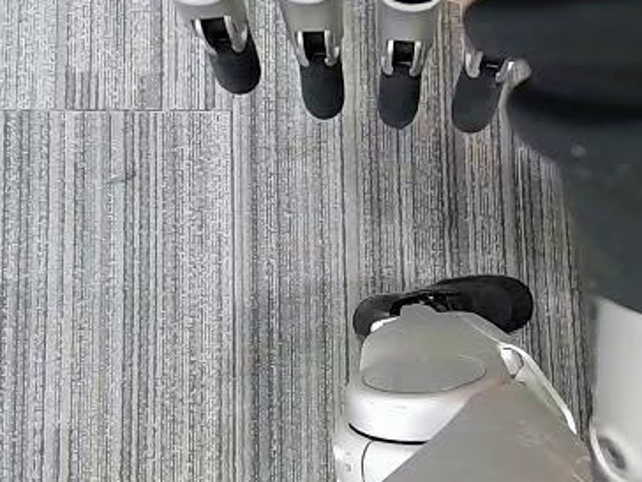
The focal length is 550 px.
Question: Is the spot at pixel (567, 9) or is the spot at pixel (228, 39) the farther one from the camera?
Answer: spot at pixel (228, 39)

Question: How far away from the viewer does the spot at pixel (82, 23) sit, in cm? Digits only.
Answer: 61.7

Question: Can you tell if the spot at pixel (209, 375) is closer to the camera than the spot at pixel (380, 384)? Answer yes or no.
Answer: no

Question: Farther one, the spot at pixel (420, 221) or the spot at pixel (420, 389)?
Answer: spot at pixel (420, 221)

